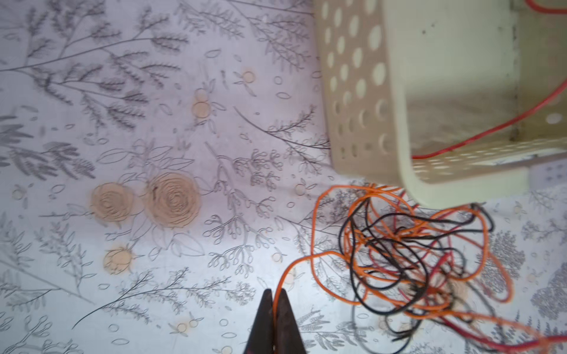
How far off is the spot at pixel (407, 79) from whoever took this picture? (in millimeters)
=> Approx. 165 millimeters
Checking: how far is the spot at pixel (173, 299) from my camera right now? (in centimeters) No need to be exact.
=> Approx. 15 centimeters
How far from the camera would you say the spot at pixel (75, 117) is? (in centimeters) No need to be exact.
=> Approx. 13 centimeters
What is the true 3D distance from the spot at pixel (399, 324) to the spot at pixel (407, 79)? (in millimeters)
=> Approx. 205 millimeters
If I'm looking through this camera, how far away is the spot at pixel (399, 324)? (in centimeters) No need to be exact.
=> Approx. 18 centimeters
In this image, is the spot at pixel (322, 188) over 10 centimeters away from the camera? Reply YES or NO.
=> YES
